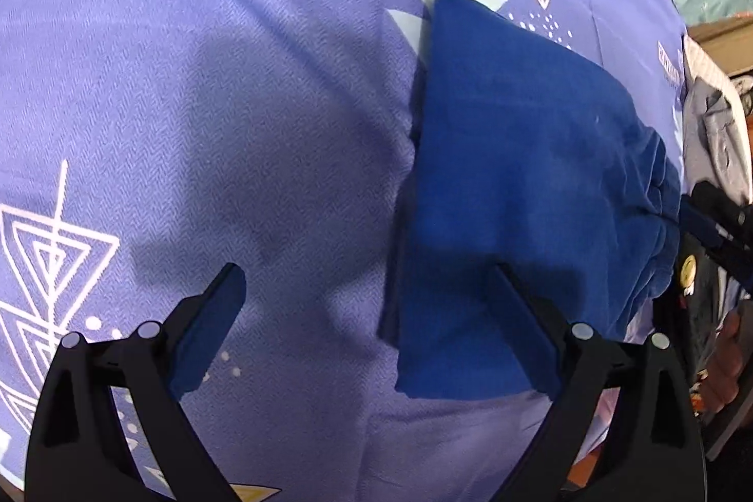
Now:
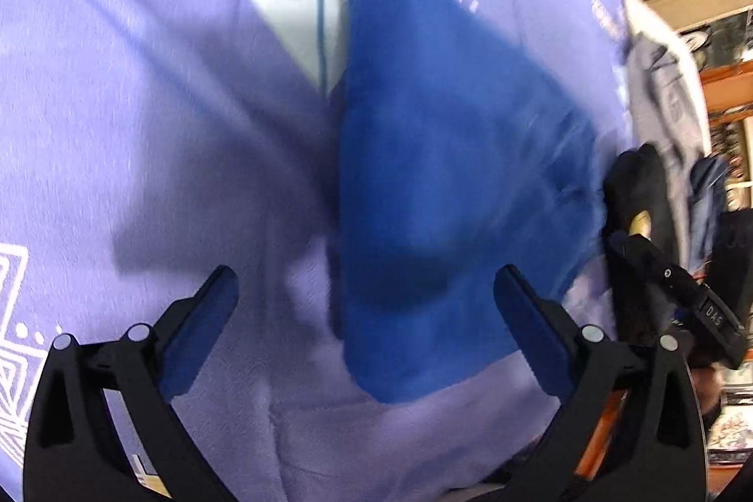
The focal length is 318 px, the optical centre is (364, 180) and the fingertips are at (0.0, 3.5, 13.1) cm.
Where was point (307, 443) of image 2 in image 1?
[393, 455]
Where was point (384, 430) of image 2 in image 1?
[456, 443]
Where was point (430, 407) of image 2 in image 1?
[496, 423]
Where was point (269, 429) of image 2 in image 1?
[363, 440]
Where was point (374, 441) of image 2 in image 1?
[445, 453]
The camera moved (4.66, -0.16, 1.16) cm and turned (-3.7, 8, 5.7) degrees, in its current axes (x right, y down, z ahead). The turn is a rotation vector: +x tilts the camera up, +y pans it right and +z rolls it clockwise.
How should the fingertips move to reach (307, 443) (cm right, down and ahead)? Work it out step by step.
Match in image 1: (393, 455)
Lens distortion: too large to triangulate
Estimated depth ≈ 13.9 cm
Right of the camera ≈ -3.4 cm
Down from the camera ≈ 15.8 cm
From the fingertips = (right, down, depth) - fingertips = (-3.4, 15.8, 13.9) - (0.0, 3.5, 13.1) = (-3.4, 12.3, 0.8) cm
Between the fingers? no
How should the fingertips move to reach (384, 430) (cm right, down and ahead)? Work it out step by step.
Match in image 1: (456, 443)
Lens distortion: too large to triangulate
Estimated depth ≈ 16.4 cm
Right of the camera ≈ 1.4 cm
Down from the camera ≈ 16.8 cm
From the fingertips = (right, down, depth) - fingertips = (1.4, 16.8, 16.4) - (0.0, 3.5, 13.1) = (1.4, 13.3, 3.3) cm
Between the fingers? no
